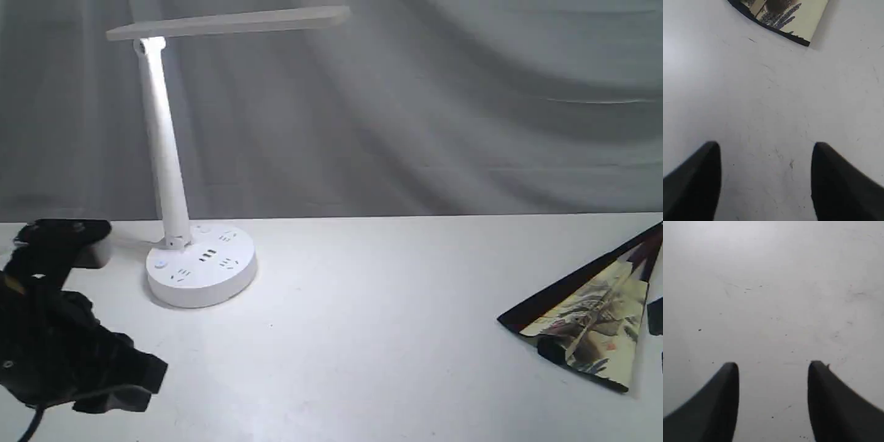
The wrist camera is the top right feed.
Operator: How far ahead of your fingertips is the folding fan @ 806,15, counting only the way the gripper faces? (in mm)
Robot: 174 mm
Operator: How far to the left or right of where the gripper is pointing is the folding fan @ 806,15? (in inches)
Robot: 1.5 in to the right
